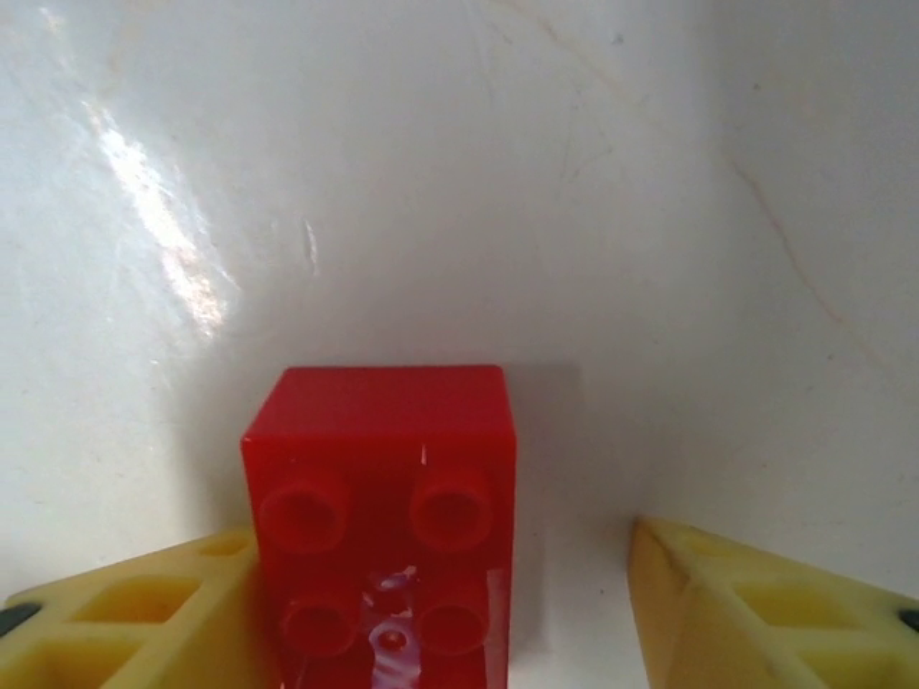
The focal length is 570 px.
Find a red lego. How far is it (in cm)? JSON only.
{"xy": [381, 467], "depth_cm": 6.4}
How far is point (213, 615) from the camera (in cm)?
6.4
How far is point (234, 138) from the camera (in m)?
0.068
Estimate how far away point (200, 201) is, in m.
0.071
